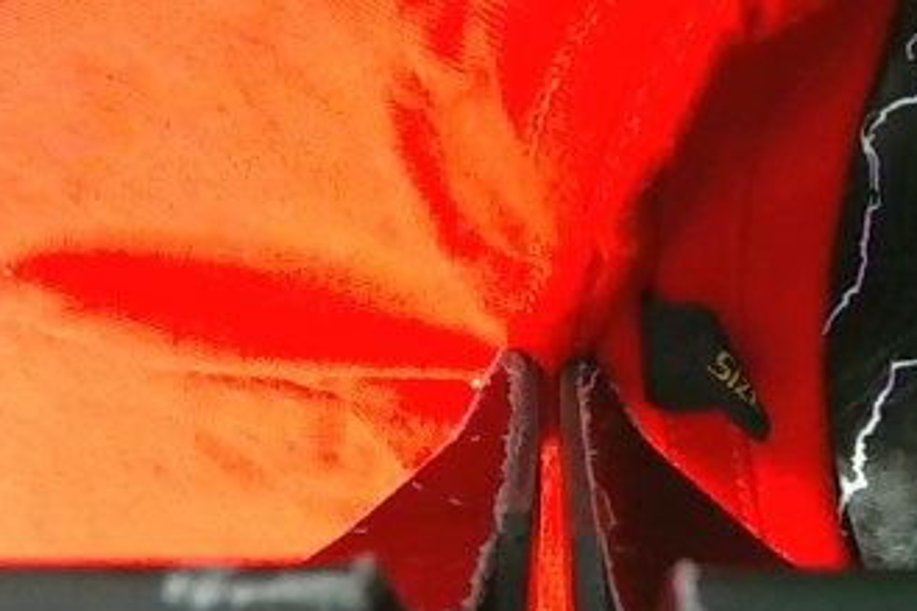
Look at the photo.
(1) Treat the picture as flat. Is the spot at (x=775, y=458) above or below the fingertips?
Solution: Below.
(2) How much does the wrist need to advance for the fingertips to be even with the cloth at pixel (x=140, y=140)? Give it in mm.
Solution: 29
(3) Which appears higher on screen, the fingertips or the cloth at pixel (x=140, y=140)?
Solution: The cloth at pixel (x=140, y=140).
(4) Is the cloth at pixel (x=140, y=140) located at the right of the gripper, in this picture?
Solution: Nope.
